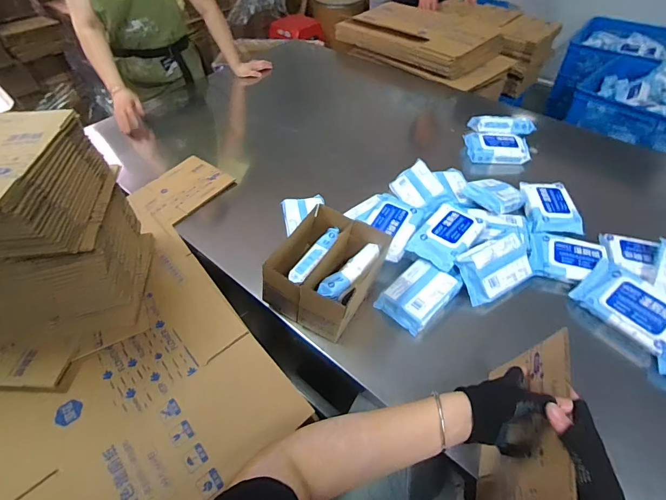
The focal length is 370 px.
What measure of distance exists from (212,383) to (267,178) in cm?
134.8

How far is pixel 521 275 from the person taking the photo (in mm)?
772

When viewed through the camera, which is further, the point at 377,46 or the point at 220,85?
the point at 220,85

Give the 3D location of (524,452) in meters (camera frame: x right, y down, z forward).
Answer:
(0.250, 0.265, 0.481)

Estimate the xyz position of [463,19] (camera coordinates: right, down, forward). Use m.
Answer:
(0.639, -1.129, 1.798)

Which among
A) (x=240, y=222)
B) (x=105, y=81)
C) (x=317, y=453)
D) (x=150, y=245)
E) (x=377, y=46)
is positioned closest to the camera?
(x=317, y=453)

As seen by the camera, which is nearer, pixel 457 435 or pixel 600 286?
pixel 457 435

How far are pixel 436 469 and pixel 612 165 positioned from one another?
1.696 m

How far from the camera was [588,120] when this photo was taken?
6.872 ft

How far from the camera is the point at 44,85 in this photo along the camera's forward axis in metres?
1.999

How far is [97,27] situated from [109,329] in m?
1.143

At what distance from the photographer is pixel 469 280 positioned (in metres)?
0.748

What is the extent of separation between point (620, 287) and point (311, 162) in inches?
53.86

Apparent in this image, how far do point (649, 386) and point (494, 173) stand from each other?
64.1cm

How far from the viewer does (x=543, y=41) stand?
5.797 ft

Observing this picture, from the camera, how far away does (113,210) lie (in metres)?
0.603

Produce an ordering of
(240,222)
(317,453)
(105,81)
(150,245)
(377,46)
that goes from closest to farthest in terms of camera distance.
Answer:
(317,453) → (150,245) → (105,81) → (377,46) → (240,222)

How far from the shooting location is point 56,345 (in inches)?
22.61

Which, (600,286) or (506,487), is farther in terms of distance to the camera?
(600,286)

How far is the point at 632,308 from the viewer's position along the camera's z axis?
69.3 cm

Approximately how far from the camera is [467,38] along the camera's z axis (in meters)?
1.547

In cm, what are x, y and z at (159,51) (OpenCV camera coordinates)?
(-65.6, -75.0, 139.0)

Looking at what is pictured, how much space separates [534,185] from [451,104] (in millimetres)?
1792
